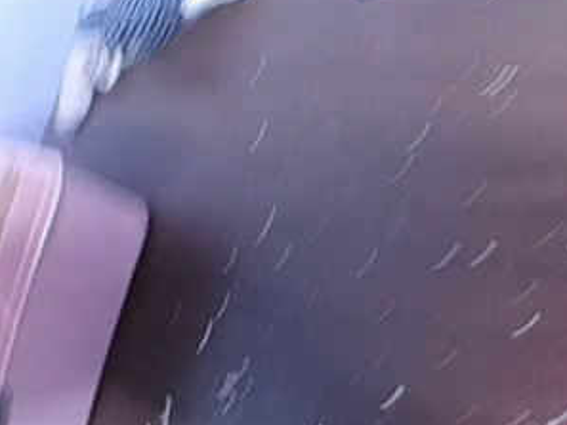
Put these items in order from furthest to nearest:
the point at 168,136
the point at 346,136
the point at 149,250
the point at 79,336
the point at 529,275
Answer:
1. the point at 168,136
2. the point at 149,250
3. the point at 79,336
4. the point at 346,136
5. the point at 529,275

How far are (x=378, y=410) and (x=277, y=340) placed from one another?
0.078 meters

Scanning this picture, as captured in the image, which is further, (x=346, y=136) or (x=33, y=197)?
(x=33, y=197)

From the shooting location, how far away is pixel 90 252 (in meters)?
0.429

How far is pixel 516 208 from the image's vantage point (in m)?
0.278

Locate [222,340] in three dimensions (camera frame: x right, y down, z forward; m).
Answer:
(-0.037, 0.075, 0.380)

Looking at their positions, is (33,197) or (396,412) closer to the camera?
(396,412)

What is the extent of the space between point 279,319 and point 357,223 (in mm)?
69

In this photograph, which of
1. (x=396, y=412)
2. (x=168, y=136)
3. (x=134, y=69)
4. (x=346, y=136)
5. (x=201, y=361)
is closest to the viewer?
(x=396, y=412)

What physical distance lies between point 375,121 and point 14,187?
1.032 ft

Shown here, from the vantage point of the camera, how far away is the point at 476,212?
0.956ft

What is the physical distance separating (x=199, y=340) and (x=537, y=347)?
215 mm

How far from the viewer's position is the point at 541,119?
28.4 cm

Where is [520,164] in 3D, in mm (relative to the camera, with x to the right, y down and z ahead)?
(107, -24, 284)

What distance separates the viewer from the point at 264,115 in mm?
421

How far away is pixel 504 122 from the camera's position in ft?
0.974

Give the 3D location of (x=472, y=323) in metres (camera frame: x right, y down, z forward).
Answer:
(0.083, 0.048, 0.275)

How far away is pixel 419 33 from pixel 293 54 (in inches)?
3.84

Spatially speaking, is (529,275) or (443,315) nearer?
(529,275)

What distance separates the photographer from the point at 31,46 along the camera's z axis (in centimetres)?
71.2

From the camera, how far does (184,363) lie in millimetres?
399

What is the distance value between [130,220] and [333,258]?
0.582 feet

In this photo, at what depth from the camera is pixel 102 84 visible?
592 millimetres
